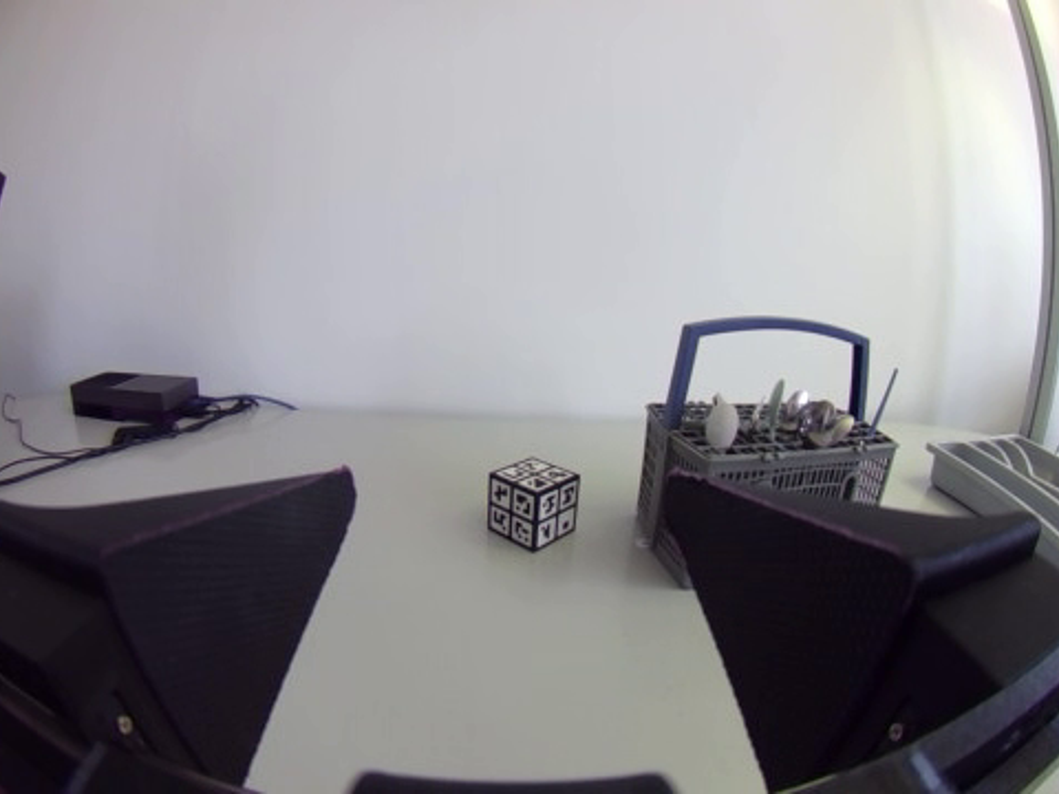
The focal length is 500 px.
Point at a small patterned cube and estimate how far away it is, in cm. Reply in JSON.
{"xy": [535, 488], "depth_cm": 42.1}
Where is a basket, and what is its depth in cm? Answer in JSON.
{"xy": [837, 473], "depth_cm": 34.8}
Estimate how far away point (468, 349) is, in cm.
79.9
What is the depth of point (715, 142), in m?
0.74
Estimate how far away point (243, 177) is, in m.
0.73
